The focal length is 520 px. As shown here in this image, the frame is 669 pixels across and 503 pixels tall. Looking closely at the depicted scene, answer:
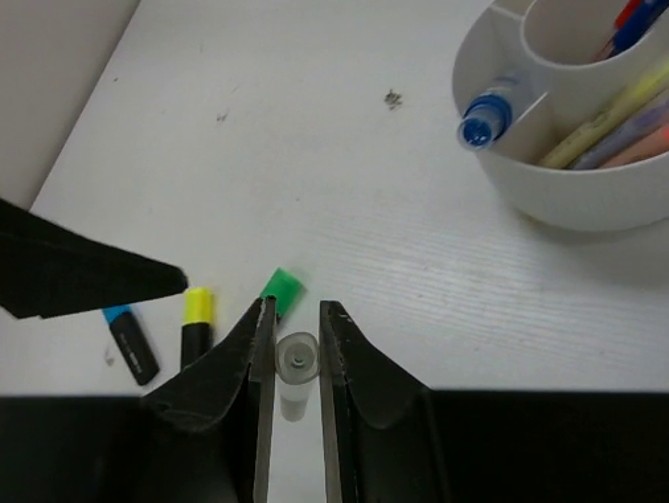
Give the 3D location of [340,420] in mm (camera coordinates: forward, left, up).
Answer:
(76, -1, -24)

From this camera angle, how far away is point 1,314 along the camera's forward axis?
60.8cm

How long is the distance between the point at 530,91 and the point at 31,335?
55.7 cm

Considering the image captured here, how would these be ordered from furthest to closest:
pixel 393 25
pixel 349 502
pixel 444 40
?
pixel 393 25 → pixel 444 40 → pixel 349 502

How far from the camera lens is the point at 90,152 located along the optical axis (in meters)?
0.65

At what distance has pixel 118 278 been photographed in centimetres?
20.3

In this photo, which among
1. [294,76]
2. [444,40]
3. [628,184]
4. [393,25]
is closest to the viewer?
[628,184]

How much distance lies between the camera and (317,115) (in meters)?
0.48

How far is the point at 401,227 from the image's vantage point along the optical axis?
398mm

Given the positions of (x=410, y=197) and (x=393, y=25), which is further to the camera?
(x=393, y=25)

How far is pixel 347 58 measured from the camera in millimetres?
496

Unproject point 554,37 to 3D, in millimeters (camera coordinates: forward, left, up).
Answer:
(283, -118, 114)

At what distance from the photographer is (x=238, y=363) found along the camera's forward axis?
9.5 centimetres

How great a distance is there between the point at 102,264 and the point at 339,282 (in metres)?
0.23

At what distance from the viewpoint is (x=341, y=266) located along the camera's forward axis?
0.41 metres

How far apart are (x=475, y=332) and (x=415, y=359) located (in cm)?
4.3

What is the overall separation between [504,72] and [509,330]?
0.16 m

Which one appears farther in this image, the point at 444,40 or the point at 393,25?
the point at 393,25

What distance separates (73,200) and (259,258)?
32.5cm

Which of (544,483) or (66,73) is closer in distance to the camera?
(544,483)

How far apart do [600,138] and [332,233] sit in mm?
209

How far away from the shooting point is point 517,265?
0.35 meters

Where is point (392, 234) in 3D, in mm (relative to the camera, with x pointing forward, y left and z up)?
(399, -43, 13)
